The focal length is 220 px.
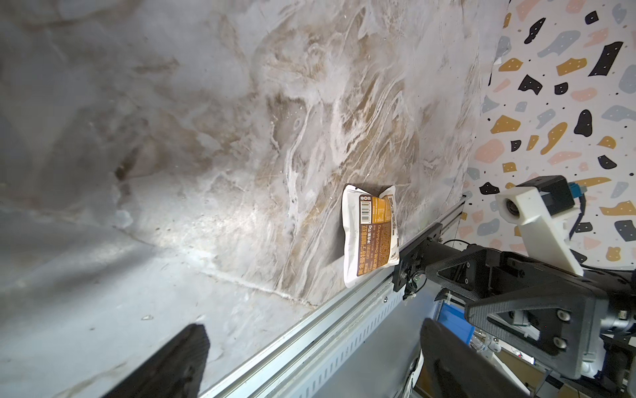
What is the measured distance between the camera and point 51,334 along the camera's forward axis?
0.10 metres

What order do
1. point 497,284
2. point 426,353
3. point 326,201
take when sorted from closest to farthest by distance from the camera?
point 426,353 < point 326,201 < point 497,284

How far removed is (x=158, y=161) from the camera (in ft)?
0.36

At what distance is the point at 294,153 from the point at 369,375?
0.45 m

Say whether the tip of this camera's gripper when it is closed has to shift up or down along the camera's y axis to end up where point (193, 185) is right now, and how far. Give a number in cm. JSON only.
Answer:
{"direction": "up", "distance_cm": 6.2}

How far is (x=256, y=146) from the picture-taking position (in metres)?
0.14

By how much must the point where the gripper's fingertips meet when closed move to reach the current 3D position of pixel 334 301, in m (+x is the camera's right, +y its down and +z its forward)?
(0.024, 0.056, 0.172)

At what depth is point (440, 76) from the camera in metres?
0.31

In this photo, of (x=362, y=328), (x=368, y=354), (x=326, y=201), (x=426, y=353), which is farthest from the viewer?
(x=368, y=354)

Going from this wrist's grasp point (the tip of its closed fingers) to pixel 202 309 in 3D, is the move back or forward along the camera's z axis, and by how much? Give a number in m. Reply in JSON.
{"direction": "forward", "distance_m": 0.053}

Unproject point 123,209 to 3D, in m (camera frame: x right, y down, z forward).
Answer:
(-0.090, 0.001, 0.106)

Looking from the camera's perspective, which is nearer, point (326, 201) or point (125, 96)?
point (125, 96)

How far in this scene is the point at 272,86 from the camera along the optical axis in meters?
0.14

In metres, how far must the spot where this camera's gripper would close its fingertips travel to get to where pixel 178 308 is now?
0.09

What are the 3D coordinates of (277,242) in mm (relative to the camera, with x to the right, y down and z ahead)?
(-29, 26, 178)

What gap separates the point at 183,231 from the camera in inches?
5.00

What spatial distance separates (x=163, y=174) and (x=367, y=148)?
18.4 cm

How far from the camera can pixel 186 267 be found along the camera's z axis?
134 mm

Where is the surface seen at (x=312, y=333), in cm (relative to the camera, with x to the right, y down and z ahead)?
(-0.2, 13.3, 25.1)

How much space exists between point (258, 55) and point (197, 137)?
5.8cm

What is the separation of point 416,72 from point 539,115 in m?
0.45

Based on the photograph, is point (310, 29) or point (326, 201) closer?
point (310, 29)

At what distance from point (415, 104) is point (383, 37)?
0.344ft

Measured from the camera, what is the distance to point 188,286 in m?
0.14

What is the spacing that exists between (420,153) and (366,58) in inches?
7.25

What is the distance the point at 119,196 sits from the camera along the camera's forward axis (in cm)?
10.4

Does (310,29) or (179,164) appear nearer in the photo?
(179,164)
